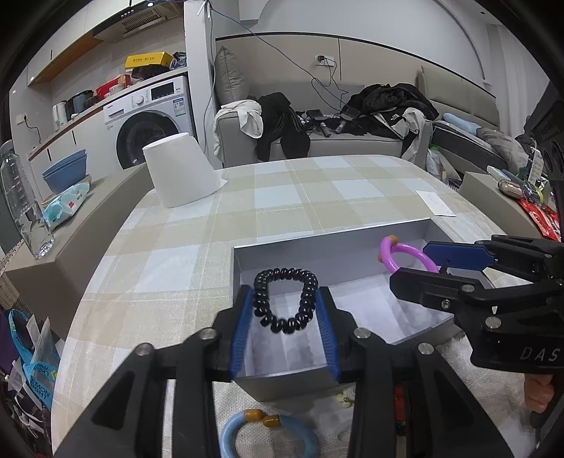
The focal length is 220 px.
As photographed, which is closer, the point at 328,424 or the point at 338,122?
the point at 328,424

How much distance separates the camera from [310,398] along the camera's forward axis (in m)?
0.120

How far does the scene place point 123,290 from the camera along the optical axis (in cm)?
20.3

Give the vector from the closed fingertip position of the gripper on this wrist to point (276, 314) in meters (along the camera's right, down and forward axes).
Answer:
(-0.005, 0.029, 0.048)

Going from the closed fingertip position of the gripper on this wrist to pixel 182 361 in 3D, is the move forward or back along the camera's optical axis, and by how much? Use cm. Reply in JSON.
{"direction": "back", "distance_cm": 7.0}

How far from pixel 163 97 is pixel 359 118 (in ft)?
3.899

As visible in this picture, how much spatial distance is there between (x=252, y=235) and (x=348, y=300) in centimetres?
14.5

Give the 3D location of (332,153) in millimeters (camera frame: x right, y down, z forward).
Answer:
(272, -472, 1086)

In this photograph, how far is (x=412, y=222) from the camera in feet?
0.550

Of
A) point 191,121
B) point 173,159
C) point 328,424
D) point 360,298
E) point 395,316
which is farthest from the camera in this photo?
point 191,121

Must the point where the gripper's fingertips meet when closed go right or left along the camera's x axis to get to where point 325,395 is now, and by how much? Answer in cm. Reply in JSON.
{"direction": "right", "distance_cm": 3.0}

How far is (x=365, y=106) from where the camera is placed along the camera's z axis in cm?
114.6

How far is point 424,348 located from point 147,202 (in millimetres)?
481

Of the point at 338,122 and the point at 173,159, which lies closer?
the point at 173,159

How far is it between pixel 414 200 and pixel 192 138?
41.3 centimetres

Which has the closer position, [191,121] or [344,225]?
[344,225]

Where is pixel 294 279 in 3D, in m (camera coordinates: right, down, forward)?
(0.008, 0.026, 0.142)

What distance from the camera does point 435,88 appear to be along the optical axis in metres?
1.314

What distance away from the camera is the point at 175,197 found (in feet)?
1.136

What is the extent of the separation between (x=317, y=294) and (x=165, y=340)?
144 millimetres

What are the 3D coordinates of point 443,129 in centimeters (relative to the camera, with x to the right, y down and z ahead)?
(147.9, -101.4, 137.6)

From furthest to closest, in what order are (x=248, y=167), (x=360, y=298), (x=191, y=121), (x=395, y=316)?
(x=191, y=121) → (x=248, y=167) → (x=360, y=298) → (x=395, y=316)

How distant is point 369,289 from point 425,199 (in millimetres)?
254

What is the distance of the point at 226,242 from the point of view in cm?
26.4

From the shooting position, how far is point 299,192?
1.188 feet

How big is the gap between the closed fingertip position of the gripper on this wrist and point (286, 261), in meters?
0.047

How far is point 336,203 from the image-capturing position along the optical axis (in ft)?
1.067
